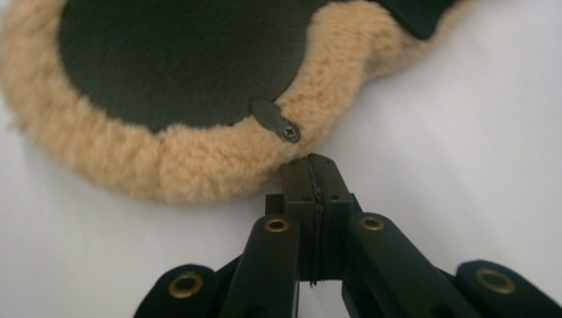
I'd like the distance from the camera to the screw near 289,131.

11.0 centimeters

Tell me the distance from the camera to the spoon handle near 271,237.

I don't see any spoon handle in this image.

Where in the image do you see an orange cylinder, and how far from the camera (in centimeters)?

I don't see any orange cylinder in this image.

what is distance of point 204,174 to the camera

10.4 centimeters

